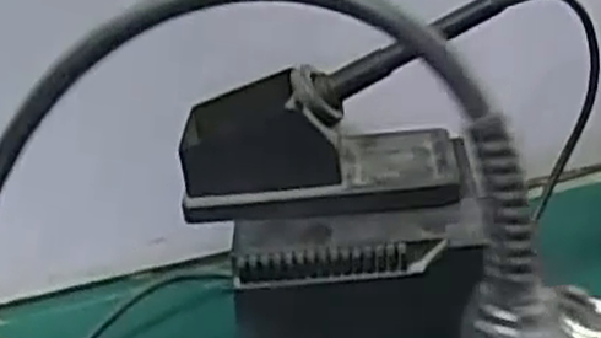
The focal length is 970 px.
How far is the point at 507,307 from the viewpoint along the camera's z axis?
203 millimetres

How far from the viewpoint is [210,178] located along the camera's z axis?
544mm

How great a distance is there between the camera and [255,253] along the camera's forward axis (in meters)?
0.522

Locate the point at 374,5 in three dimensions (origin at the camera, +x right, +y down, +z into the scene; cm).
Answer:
(1.5, -3.3, 19.7)

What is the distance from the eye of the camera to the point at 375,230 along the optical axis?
0.528 metres

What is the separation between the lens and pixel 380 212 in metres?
0.539

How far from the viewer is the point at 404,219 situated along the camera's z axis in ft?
1.749

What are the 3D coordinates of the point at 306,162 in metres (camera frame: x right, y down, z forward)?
(0.003, -0.003, 0.545)

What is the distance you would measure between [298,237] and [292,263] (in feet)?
0.062

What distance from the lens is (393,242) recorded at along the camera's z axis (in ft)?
1.695

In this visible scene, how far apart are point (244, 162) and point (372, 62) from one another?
90 mm

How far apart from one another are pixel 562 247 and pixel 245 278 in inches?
9.57

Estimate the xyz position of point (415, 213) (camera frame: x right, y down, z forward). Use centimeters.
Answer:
(6.4, 2.5, 53.8)

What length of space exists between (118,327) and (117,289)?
0.139 feet

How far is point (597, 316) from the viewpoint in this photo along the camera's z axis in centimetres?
19.9

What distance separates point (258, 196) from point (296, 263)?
0.049m

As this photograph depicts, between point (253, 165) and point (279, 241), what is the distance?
0.150 feet

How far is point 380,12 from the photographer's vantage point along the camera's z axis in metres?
0.197
